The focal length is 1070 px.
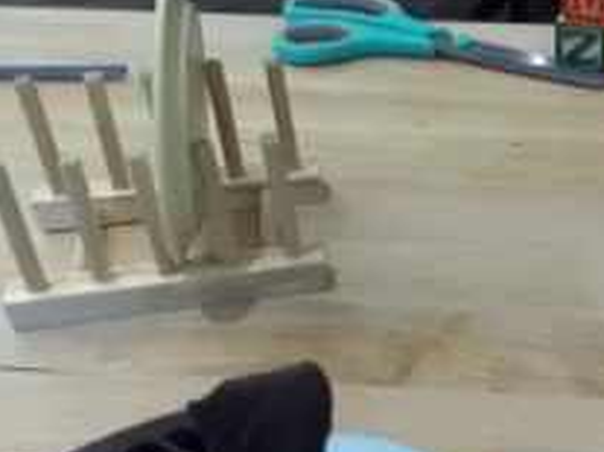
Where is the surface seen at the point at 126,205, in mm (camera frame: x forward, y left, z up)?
(514, 75, 8)

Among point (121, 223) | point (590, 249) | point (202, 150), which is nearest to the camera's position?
point (202, 150)

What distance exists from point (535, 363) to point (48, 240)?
234 millimetres

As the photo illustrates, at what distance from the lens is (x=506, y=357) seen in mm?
408

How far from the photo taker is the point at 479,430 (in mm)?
380

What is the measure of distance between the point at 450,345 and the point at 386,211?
0.329ft

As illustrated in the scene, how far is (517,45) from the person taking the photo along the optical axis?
2.034 ft

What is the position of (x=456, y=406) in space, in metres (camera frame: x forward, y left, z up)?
(0.392, -0.056, -0.067)

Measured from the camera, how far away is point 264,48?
65.1 cm

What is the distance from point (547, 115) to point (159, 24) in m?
0.225

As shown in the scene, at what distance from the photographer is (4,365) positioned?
0.452 m

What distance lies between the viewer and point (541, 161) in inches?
20.34

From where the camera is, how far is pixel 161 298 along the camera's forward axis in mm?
459

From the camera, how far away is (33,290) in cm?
46.0

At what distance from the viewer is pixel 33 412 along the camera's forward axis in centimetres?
42.7

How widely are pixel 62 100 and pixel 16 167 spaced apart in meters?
0.064

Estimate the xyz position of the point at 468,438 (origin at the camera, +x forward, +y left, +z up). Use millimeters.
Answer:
(377, -58, -76)

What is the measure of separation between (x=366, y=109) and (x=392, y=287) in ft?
0.504

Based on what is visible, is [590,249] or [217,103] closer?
[590,249]

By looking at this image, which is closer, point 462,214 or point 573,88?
point 462,214

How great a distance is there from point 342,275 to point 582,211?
0.114 m

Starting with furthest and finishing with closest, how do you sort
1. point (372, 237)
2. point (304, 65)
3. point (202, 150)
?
point (304, 65) → point (372, 237) → point (202, 150)
